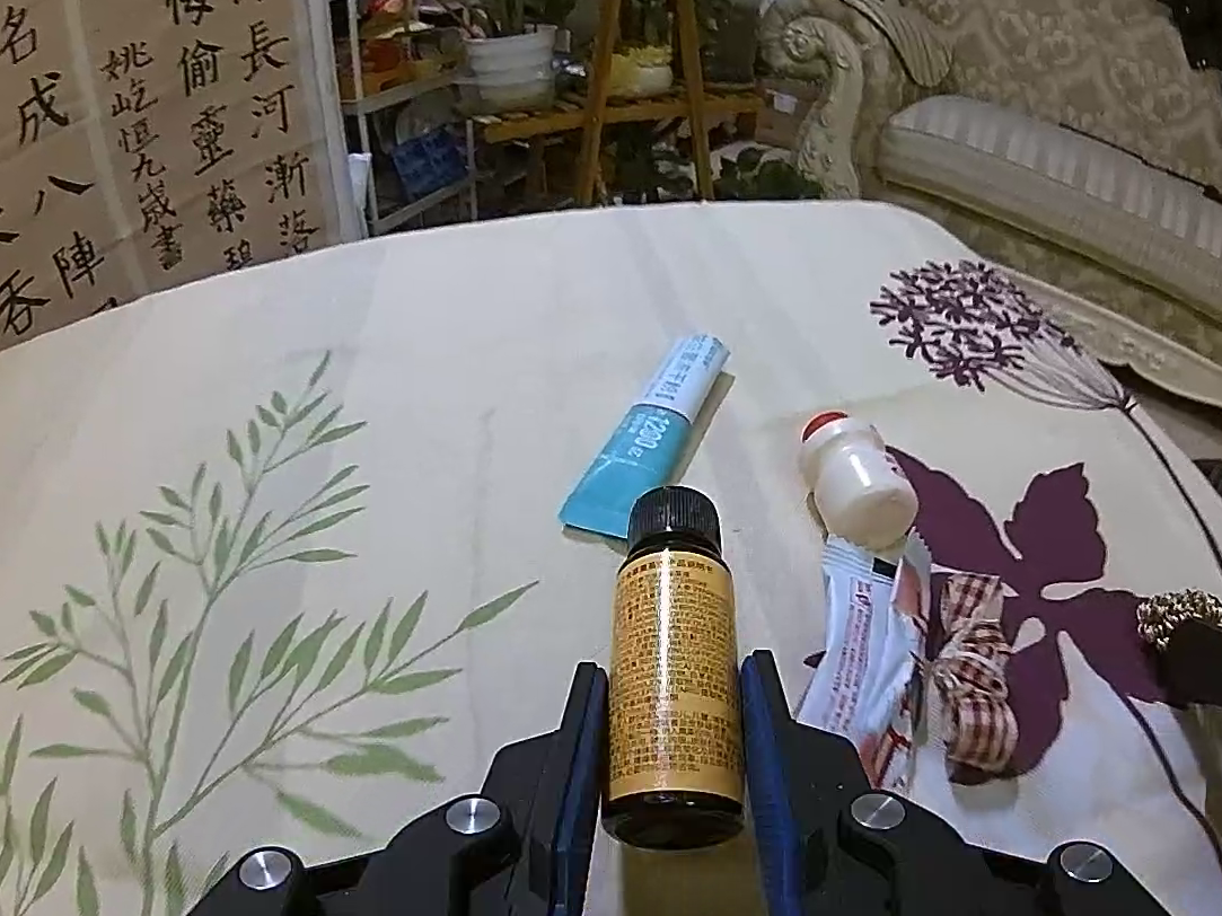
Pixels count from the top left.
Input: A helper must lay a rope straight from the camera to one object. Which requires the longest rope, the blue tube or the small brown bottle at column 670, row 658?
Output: The blue tube.
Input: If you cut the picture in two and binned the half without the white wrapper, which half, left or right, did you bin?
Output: Left.
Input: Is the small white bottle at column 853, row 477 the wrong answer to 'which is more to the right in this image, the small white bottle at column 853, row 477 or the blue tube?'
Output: No.
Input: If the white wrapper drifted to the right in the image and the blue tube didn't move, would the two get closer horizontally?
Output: No.
